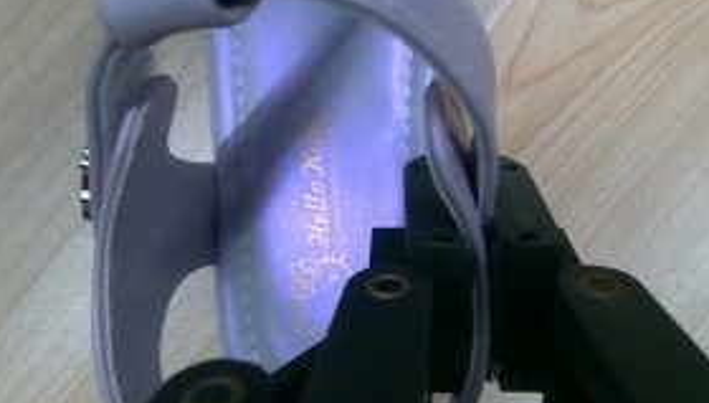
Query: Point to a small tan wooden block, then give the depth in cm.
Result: Small tan wooden block not visible
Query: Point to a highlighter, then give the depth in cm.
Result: Highlighter not found
